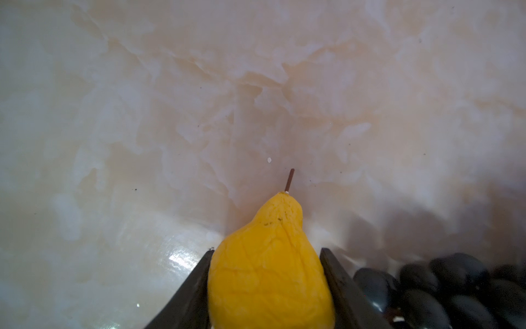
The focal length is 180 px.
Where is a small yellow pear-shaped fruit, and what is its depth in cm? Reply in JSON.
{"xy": [267, 282], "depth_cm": 6.6}
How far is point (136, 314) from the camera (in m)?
0.111
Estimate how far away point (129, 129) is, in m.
0.100
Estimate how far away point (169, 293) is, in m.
0.111
